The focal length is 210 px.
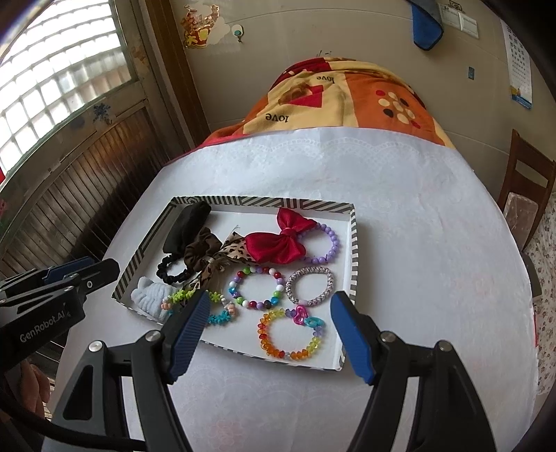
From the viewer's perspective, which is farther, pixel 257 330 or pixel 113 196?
pixel 113 196

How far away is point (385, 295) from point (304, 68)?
0.64 metres

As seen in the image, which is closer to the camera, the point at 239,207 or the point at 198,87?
the point at 239,207

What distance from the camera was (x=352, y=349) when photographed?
0.262 feet

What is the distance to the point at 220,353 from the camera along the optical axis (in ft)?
0.73

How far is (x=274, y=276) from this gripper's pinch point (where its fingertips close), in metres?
0.15

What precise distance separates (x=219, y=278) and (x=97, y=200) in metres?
0.43

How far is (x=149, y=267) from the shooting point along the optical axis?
0.32 m

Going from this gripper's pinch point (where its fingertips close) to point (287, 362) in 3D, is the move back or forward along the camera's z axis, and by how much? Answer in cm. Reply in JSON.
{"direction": "forward", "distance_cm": 7.4}

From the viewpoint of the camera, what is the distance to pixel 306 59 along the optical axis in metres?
0.49

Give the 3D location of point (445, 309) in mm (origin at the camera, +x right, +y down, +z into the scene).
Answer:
(233, 95, 197)

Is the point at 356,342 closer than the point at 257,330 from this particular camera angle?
Yes

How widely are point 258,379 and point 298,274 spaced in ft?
0.46

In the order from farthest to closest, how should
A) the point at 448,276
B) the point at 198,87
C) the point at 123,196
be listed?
the point at 198,87 > the point at 123,196 > the point at 448,276

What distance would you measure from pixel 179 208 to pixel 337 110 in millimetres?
404

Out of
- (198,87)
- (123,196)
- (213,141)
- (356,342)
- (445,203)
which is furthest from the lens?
(198,87)

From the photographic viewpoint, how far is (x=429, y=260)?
245 millimetres

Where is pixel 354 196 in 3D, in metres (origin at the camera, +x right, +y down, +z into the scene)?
(0.149, -0.072, 0.343)

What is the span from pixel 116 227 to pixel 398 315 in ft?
2.19

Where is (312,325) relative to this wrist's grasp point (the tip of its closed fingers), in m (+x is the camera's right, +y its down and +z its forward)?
(0.048, 0.062, 0.092)

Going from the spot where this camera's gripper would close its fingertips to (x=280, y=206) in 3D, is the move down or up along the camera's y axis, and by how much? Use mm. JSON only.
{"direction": "up", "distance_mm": 86}

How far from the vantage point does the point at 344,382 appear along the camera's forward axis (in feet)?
0.59

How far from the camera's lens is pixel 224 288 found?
11.02 inches

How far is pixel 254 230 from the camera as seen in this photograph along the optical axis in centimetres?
33.6

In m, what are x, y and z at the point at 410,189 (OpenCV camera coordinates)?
(0.261, -0.089, 0.323)

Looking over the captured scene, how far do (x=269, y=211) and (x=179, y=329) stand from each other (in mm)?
284

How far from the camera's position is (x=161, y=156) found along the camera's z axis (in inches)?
24.94
